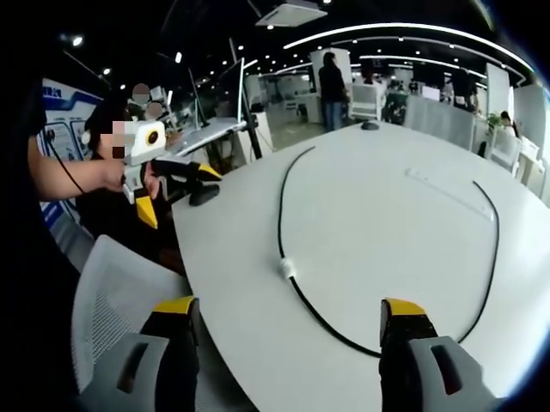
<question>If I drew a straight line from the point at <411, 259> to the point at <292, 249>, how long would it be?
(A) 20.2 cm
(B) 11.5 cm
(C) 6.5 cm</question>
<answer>(A) 20.2 cm</answer>
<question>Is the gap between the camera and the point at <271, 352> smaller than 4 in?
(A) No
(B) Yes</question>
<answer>(A) No</answer>
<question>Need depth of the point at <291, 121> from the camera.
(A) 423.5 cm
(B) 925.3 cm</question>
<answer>(A) 423.5 cm</answer>
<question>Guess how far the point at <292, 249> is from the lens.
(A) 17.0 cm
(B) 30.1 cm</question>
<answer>(B) 30.1 cm</answer>
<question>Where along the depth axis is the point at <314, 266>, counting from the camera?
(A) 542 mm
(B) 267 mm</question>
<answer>(B) 267 mm</answer>
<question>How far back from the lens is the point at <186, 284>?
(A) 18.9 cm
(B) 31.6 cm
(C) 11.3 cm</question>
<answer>(B) 31.6 cm</answer>
